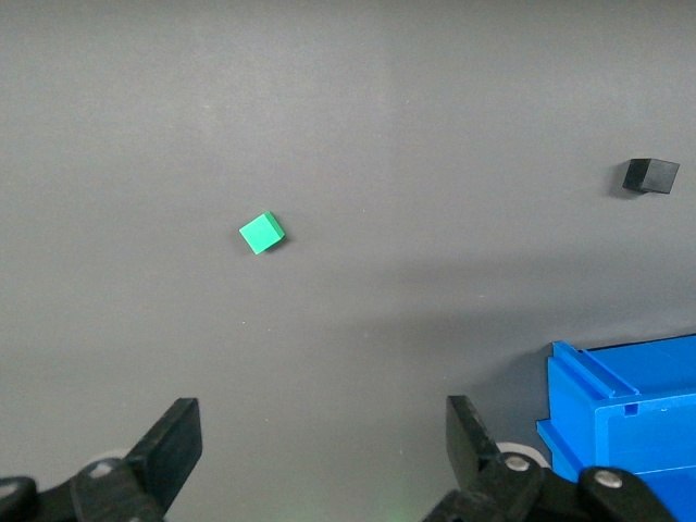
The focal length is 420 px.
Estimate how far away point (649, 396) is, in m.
0.42
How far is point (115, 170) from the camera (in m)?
0.50
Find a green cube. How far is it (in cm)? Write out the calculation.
Location: (261, 232)
Endpoints: (248, 243), (278, 223)
Size in the image = √((278 − 248)² + (243 − 223)²) = 36 px
Physical size ≈ 4.2 cm
Distance from the camera = focal length × physical size ÷ size in the image = 420 × 4.2 ÷ 36 = 49.0 cm
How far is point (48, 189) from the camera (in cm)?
50.6
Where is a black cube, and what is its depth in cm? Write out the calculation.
Location: (650, 173)
Endpoints: (647, 192), (654, 159)
Size in the image = √((654 − 647)² + (192 − 159)²) = 34 px
Physical size ≈ 3.7 cm
Distance from the camera = focal length × physical size ÷ size in the image = 420 × 3.7 ÷ 34 = 45.7 cm
